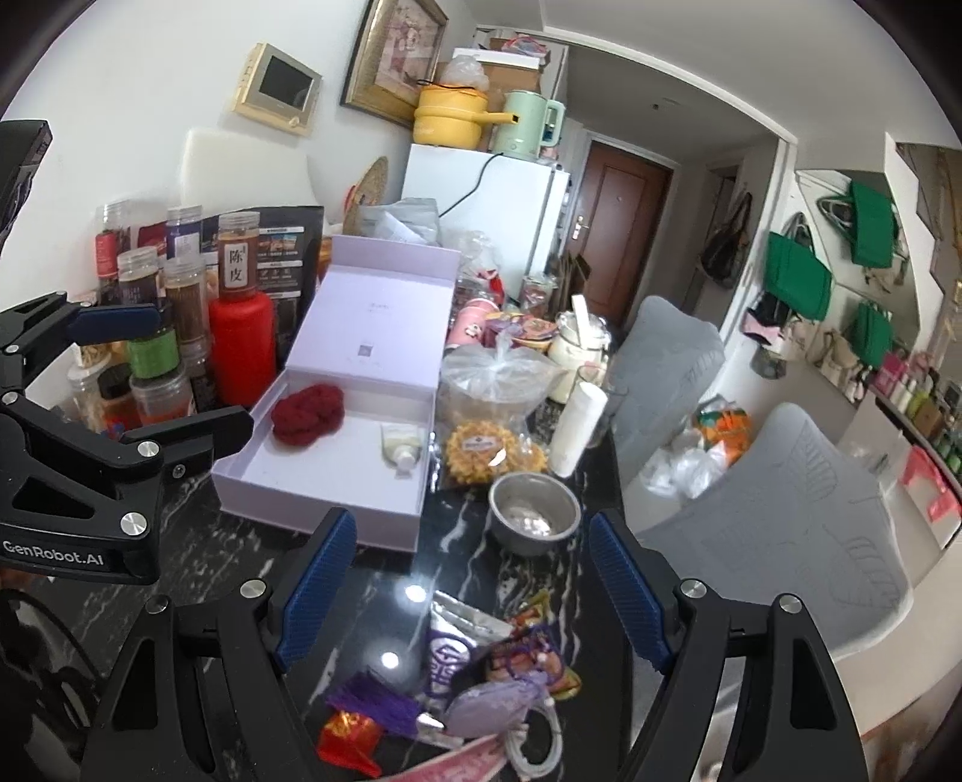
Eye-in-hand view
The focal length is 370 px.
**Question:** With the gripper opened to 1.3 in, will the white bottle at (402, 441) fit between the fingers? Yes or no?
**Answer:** no

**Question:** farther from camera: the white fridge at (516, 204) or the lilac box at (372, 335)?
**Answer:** the white fridge

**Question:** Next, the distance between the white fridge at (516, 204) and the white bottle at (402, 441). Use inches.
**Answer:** 34.7 in

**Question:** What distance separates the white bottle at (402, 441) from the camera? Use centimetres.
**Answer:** 45.7 cm

